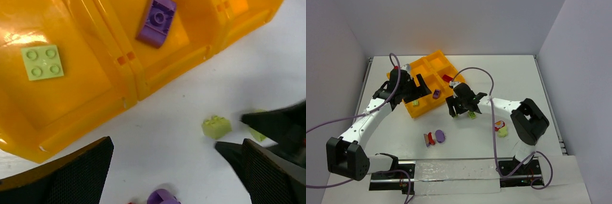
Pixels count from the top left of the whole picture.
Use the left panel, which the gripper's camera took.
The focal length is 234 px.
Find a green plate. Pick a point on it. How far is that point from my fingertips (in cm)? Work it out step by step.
Where the fingertips would meet: pixel (175, 141), depth ≈ 14.9 cm
Green plate: pixel (42, 63), depth ≈ 22.6 cm
Ahead = object depth - fingertip depth = 22.6 - 14.9 = 7.7 cm
Right of the fingertips ≈ -13.4 cm
Down from the fingertips ≈ -6.7 cm
Total distance = √(ahead² + right² + down²) = √(7.7² + (-13.4)² + (-6.7)²) = 16.8 cm
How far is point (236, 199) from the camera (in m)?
0.429
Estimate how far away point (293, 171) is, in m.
0.092
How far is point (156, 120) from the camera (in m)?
0.321
